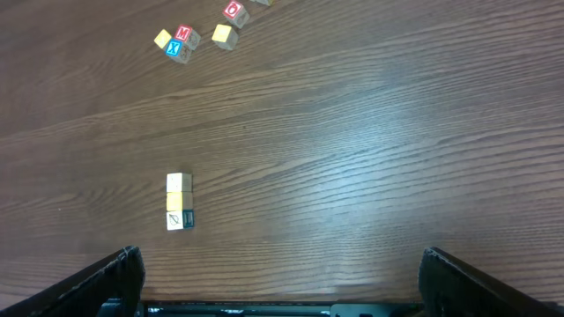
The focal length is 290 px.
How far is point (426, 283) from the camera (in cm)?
9.1
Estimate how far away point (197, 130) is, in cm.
51.2
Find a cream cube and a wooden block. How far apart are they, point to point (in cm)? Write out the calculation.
Cream cube: pixel (179, 180), depth ≈ 47.3 cm
Wooden block: pixel (226, 36), depth ≈ 48.9 cm
Difference across the image ≈ 25.6 cm
Depth difference = 48.9 - 47.3 = 1.6 cm
Total distance = √(difference across the image² + depth difference²) = √(25.6² + 1.6²) = 25.6 cm
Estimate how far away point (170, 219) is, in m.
0.466
